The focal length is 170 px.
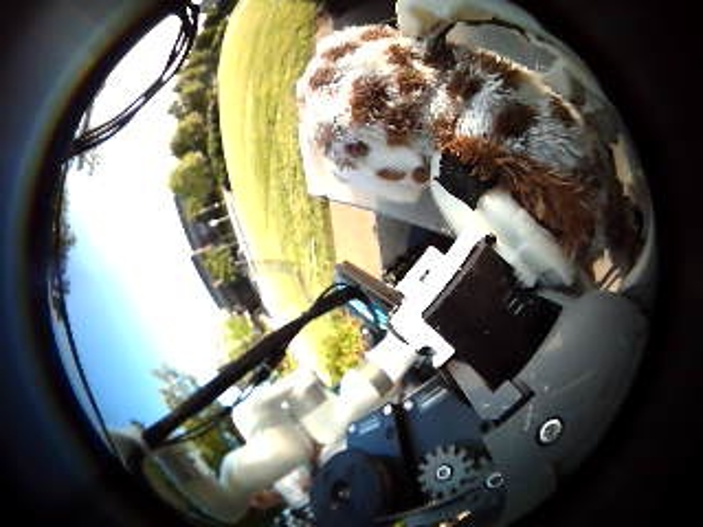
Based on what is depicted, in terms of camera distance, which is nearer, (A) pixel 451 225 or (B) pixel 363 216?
(A) pixel 451 225

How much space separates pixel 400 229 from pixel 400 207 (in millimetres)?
703

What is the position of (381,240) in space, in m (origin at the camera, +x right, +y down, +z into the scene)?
(0.257, -0.158, 1.345)

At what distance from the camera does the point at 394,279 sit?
427 millimetres

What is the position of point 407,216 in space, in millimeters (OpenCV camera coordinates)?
(175, -132, 480)

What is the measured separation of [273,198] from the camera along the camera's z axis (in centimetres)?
293.0

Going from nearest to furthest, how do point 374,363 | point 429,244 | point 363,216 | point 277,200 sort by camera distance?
point 374,363
point 429,244
point 363,216
point 277,200

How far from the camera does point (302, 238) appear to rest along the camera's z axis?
100.45 inches

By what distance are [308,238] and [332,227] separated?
2.229ft

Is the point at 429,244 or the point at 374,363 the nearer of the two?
the point at 374,363

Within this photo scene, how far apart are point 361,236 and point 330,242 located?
56.9 centimetres

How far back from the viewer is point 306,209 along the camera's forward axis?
2057 millimetres

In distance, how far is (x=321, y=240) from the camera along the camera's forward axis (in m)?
2.063

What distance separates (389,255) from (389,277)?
93.8 cm

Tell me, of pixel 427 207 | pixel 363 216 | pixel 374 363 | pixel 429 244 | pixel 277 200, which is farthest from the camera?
pixel 277 200

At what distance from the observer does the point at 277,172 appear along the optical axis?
231.0 cm

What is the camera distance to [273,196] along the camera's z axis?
2884 millimetres

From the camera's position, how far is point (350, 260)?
71.06 inches

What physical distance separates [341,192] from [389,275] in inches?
16.16

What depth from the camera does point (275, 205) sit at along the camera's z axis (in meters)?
2.961

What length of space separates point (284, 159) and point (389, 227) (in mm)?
1809

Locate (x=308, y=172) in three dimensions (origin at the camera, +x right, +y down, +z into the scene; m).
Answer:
(-0.206, -0.441, 0.768)

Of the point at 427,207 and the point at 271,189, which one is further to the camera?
the point at 271,189
